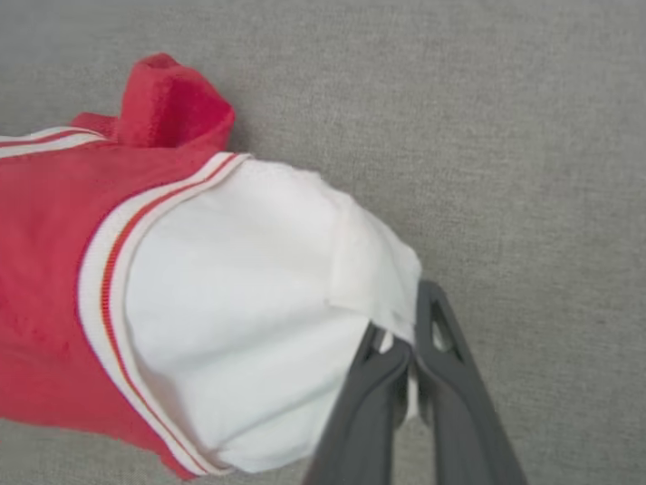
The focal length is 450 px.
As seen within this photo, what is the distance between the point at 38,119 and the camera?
295 millimetres

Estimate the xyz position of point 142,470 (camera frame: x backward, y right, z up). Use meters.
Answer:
(-0.214, -0.083, -0.105)

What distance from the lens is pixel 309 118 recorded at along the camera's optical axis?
23.7cm

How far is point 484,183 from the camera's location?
19.8 cm

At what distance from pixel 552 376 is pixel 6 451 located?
10.56 inches

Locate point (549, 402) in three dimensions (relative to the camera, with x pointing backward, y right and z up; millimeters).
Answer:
(-164, 92, -65)

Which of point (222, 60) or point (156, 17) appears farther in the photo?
point (156, 17)

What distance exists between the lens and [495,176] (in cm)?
19.8

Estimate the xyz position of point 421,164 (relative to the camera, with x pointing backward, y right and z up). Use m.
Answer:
(-0.210, 0.047, 0.038)

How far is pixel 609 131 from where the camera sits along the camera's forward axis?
0.189 metres

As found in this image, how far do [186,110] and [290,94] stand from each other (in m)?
0.052

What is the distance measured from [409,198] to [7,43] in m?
0.298

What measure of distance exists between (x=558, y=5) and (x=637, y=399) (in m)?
0.200

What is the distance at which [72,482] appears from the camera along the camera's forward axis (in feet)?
0.740

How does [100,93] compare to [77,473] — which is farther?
[100,93]

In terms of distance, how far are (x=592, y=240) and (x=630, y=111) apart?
6.8cm

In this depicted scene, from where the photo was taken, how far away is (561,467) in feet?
0.515

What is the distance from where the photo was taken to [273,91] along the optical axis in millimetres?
250

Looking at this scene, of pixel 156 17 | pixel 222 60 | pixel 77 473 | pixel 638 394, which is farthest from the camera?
pixel 156 17

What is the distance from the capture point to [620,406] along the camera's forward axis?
0.156 metres

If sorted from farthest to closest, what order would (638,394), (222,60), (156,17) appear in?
(156,17) → (222,60) → (638,394)

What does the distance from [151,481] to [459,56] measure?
0.255m

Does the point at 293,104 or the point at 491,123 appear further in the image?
the point at 293,104
